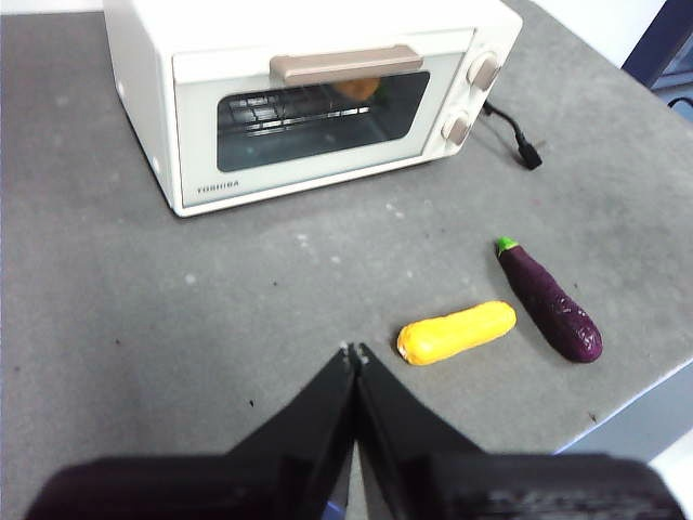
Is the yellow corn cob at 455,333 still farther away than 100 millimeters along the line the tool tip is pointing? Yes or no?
Yes.
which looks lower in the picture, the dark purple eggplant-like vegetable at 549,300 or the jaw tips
The jaw tips.
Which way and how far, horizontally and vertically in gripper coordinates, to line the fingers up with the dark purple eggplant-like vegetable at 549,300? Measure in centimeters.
20.1 centimeters to the right / 14.7 centimeters down.
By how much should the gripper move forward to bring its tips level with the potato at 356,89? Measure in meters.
Approx. 0.390 meters.
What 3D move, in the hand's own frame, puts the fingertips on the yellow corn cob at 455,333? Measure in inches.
3.6 inches to the right / 5.9 inches down / 11.6 inches forward.
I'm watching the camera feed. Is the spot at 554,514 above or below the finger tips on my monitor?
Below.
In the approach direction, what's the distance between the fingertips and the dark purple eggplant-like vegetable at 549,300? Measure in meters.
Approx. 0.361 meters.
